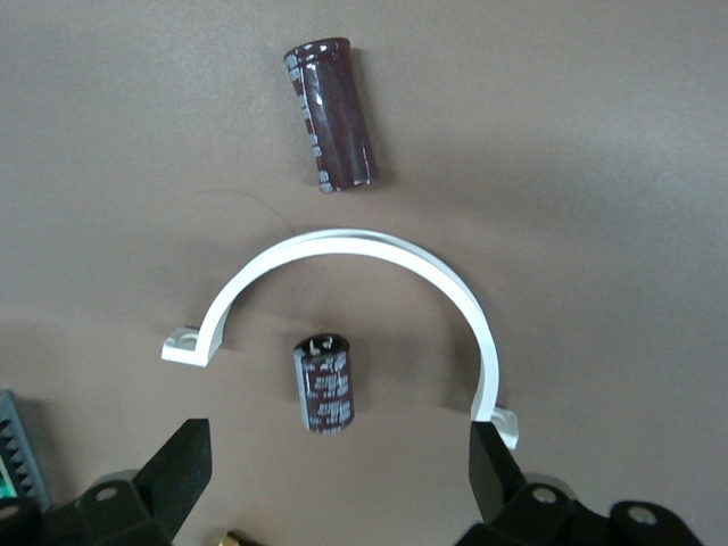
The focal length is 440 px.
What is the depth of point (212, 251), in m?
0.239
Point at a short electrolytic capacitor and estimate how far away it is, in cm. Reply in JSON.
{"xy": [325, 383], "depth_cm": 22.8}
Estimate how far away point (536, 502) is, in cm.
10.2
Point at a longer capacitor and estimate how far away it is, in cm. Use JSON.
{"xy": [330, 113], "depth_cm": 18.6}
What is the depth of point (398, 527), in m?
0.294
